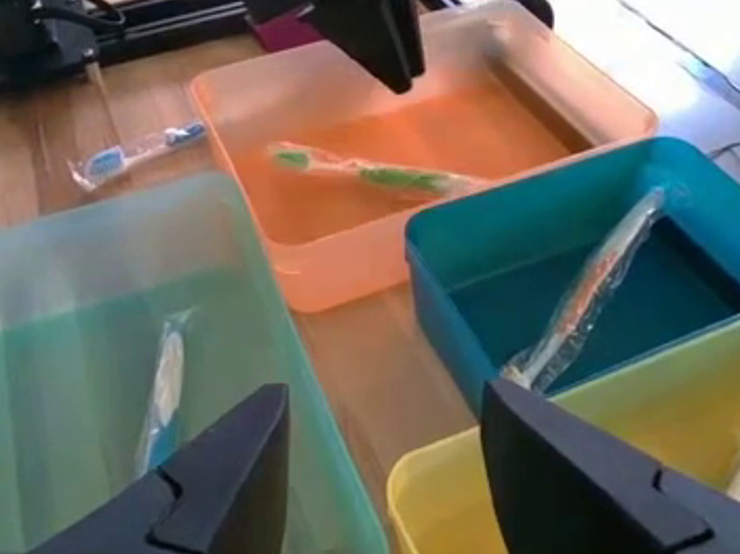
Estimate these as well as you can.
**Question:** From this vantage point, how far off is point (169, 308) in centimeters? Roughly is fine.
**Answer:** 41

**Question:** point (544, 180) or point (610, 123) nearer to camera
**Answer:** point (544, 180)

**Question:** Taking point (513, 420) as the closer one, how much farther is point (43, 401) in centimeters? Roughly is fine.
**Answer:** 28

